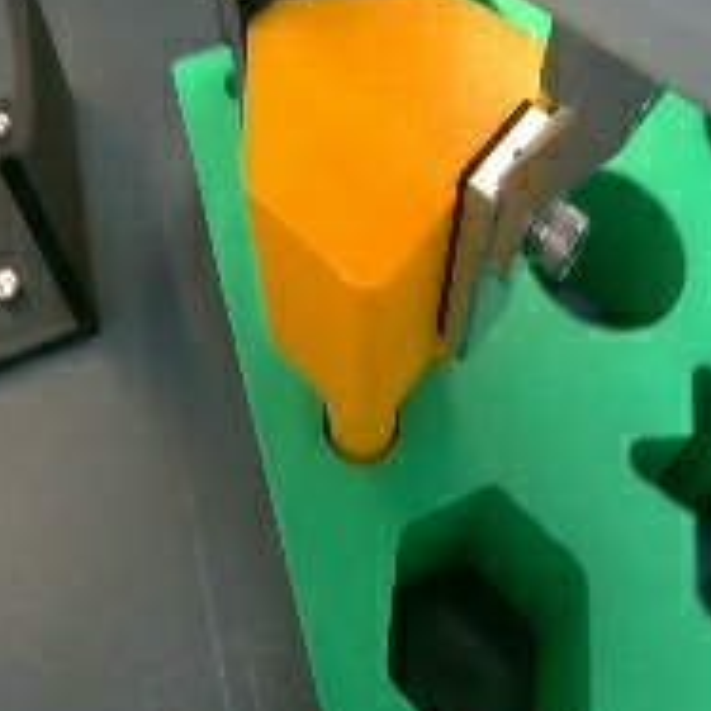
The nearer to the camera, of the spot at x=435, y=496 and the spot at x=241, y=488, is the spot at x=435, y=496.
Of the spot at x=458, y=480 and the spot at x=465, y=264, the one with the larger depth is the spot at x=458, y=480.
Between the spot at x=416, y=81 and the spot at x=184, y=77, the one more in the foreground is the spot at x=416, y=81.
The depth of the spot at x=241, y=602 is 19.7 centimeters.
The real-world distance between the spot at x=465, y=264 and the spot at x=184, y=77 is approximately 15.9 centimeters.
